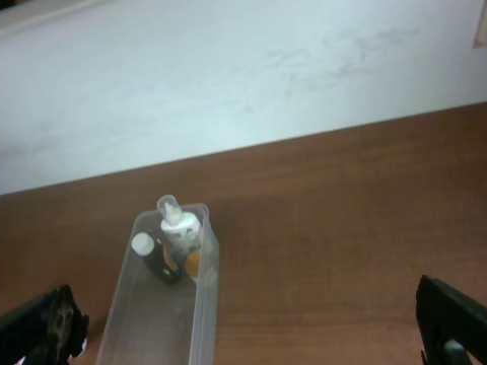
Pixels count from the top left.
Q: Tell me the distance from the viewpoint to the white cap seen at (141, 241). Use centimeters. Return JSON.
A: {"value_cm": 50.5}
Q: Work out how far left or right the white cap seen at (141, 241) is from the claw. Use centimeters. Return JSON. Positive means left.
A: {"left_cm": 14.2}
